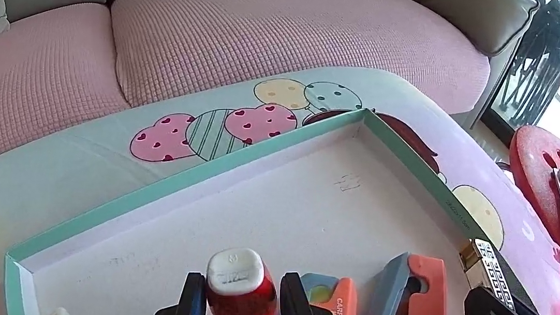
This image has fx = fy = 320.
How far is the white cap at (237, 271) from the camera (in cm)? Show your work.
Physical span ≈ 2.1 cm
Endpoints: (206, 271), (264, 271)
Span in pixels = 264 − 206 = 58 px
Distance = focal length × physical span / span in pixels = 320 × 2.1 / 58 = 11.6 cm
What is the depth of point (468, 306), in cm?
13.2
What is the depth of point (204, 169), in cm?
20.6
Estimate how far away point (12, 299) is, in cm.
14.9
